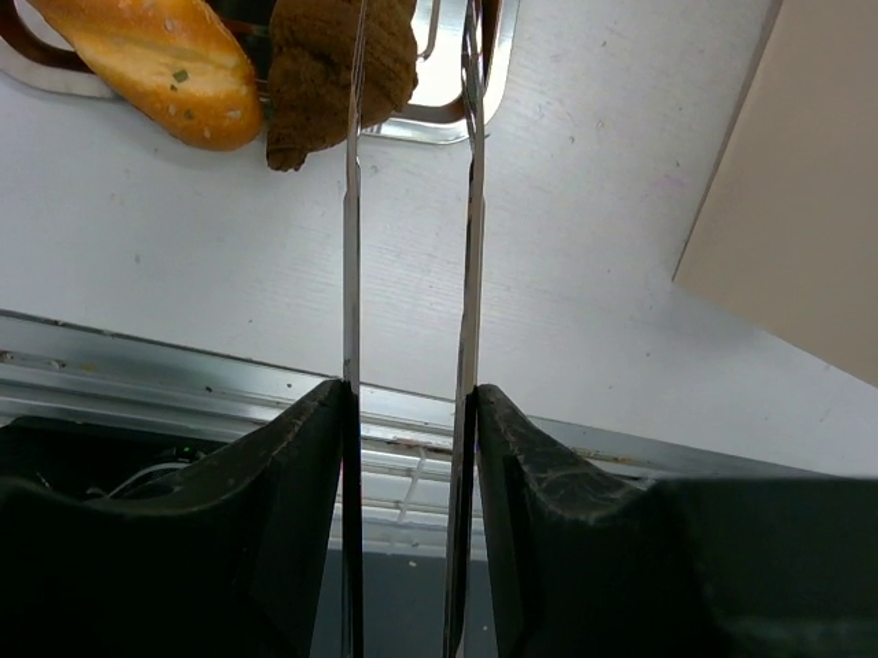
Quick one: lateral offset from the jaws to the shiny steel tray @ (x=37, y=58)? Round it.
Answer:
left: 18 centimetres
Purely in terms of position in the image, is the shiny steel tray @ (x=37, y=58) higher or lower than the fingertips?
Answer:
higher
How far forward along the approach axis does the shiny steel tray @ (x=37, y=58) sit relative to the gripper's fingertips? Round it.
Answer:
around 17 centimetres
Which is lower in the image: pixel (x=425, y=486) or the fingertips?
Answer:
pixel (x=425, y=486)
